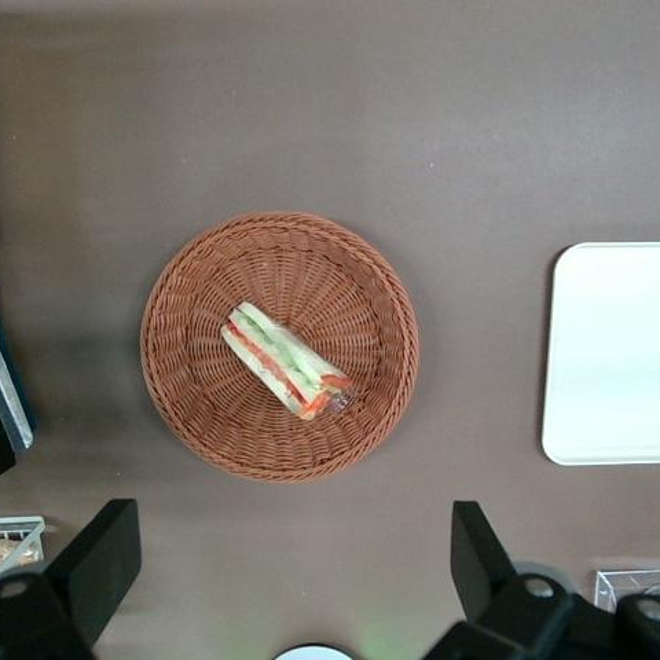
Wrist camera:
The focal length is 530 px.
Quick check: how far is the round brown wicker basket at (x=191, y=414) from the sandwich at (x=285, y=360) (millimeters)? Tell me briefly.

They're about 149 millimetres apart.

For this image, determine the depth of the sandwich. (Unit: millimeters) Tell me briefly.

It's 523 millimetres away.

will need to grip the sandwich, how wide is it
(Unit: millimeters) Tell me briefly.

It measures about 56 millimetres.

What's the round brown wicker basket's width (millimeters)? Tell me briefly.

My estimate is 293 millimetres.

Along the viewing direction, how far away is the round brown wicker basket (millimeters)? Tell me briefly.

It's about 597 millimetres away.

